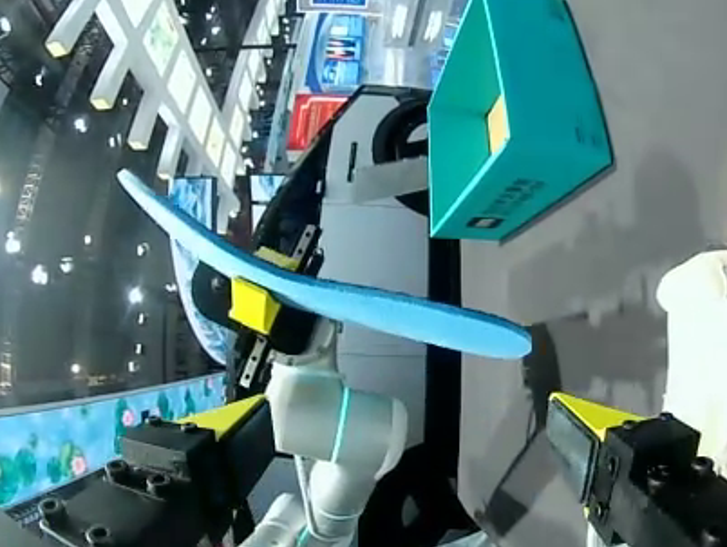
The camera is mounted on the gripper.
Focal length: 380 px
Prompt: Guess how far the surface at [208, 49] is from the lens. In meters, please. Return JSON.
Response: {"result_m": 6.24}

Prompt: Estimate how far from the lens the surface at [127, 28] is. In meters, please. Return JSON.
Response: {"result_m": 4.25}

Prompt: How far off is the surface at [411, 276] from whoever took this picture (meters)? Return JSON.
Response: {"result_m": 2.67}

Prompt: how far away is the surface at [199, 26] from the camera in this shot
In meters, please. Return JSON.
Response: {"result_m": 5.79}

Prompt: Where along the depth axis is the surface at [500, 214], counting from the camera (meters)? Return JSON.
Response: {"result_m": 0.56}

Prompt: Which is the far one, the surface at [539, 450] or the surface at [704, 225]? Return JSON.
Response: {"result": "surface at [539, 450]"}

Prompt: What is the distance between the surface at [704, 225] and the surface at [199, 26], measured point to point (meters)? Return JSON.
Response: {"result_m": 8.08}

